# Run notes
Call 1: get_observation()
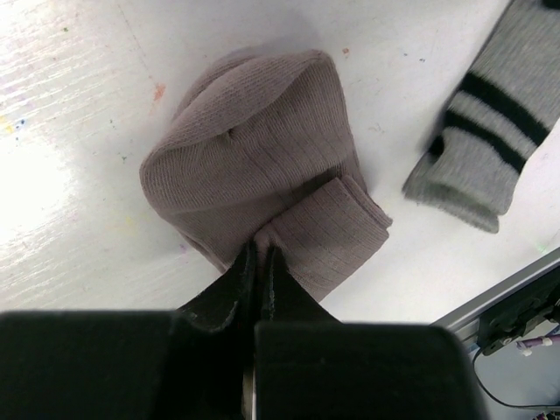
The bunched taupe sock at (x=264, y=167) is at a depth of 13 cm.
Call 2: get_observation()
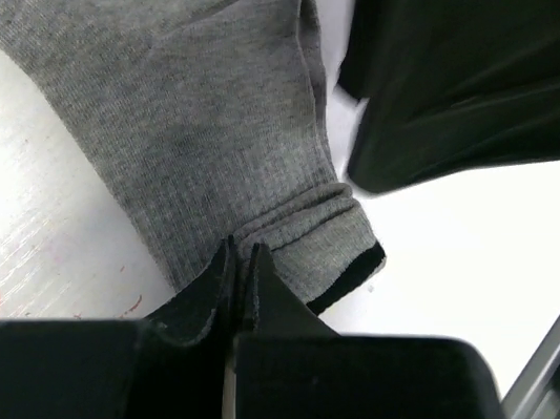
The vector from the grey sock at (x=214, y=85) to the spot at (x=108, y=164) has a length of 5 cm.
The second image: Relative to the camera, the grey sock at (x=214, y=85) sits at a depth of 14 cm.
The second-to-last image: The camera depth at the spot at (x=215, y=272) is 17 cm.
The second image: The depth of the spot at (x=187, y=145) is 14 cm.
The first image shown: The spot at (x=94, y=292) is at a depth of 15 cm.
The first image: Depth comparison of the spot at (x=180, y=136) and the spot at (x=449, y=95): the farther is the spot at (x=449, y=95).
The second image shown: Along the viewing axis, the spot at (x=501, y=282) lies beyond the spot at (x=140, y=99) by 11 cm.
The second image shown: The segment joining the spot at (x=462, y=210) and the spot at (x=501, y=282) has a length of 6 cm.
